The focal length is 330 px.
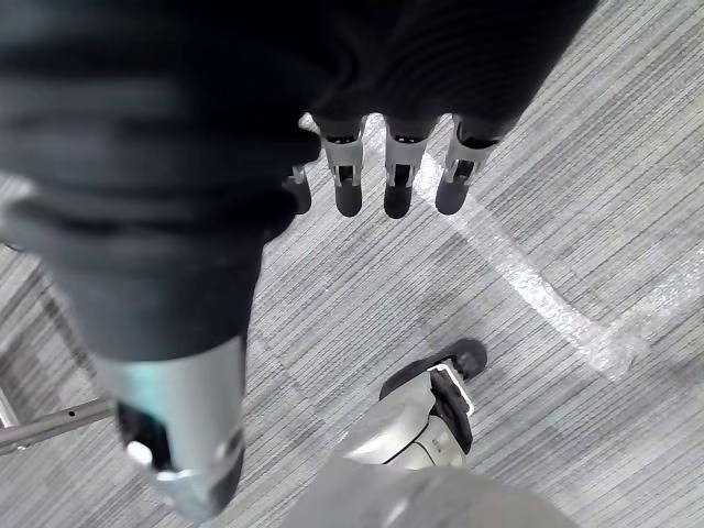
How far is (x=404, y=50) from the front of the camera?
65 mm

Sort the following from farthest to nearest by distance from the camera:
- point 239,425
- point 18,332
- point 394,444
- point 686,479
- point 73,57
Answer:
point 18,332 > point 686,479 > point 394,444 > point 239,425 > point 73,57

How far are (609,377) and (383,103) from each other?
1.914 feet

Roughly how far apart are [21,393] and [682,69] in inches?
55.27

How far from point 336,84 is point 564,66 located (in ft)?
2.07

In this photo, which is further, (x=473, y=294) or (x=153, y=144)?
(x=473, y=294)

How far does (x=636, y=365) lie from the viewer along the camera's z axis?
1.562ft

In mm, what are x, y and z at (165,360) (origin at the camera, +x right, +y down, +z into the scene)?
(-32, 15, 60)

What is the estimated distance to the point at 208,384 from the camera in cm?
6.6

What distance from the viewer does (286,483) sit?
588 mm

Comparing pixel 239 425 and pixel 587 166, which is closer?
pixel 239 425

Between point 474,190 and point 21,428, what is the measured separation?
2.496 feet

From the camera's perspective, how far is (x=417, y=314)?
552mm

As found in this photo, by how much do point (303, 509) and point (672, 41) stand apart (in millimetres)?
766

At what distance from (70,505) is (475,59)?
1039 millimetres

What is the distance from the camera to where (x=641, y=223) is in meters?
0.48

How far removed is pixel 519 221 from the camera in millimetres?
522

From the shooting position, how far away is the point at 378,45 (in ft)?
0.20

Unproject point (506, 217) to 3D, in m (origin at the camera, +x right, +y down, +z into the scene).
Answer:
(0.259, -0.096, 0.527)

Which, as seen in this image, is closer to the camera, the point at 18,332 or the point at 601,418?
the point at 601,418

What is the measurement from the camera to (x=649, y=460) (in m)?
0.46

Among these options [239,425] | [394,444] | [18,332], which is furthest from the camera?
[18,332]

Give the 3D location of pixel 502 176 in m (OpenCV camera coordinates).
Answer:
(0.253, -0.162, 0.529)
